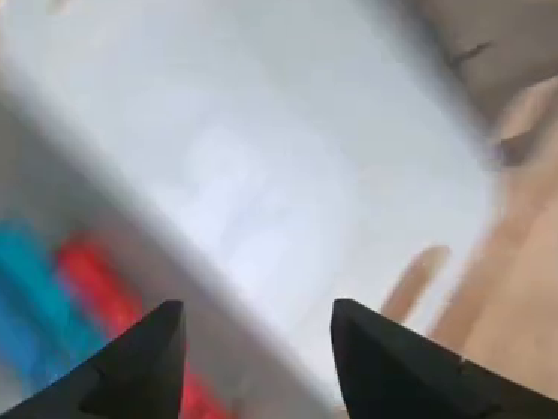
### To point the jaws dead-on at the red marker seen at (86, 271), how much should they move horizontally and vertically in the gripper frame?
Go 64 millimetres left and 24 millimetres down.

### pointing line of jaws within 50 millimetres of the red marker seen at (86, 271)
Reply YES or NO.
NO

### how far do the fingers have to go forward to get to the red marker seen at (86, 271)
That'd be 85 millimetres.

